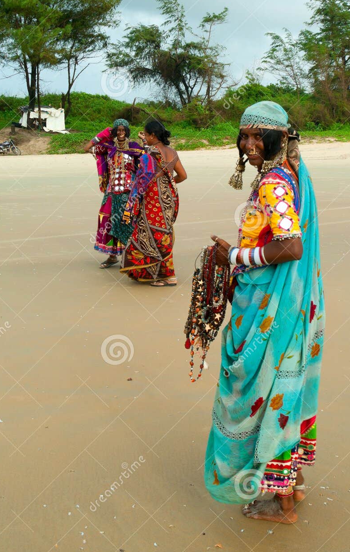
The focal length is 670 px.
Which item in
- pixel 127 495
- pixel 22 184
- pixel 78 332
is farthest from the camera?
pixel 22 184

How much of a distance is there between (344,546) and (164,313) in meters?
3.65

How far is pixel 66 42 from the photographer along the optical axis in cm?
2943

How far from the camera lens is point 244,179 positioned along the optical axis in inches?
618

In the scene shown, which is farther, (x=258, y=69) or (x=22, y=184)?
(x=258, y=69)

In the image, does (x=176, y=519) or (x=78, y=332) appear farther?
(x=78, y=332)

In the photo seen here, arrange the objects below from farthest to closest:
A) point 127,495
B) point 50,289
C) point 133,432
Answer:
point 50,289
point 133,432
point 127,495

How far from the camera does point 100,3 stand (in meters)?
29.1

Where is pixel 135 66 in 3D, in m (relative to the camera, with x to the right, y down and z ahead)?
(-1.94, -10.41, 33.48)

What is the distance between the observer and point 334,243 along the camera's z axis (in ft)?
31.2

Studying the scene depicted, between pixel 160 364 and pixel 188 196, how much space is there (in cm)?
877

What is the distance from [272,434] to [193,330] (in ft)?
2.13

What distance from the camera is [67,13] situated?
29130mm

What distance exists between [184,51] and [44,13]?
7202 mm

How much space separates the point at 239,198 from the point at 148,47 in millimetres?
21630

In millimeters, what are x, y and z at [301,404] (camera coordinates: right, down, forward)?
(577, 588, 3023)

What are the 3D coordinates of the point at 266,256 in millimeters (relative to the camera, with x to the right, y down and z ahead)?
(389, -82, 2830)

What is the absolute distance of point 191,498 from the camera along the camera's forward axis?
3475 millimetres

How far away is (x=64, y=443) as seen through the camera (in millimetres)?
3959

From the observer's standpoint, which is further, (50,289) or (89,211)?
(89,211)

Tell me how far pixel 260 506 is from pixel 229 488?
387mm

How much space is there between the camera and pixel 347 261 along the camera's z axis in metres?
8.48

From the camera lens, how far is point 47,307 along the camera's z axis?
6.59 metres
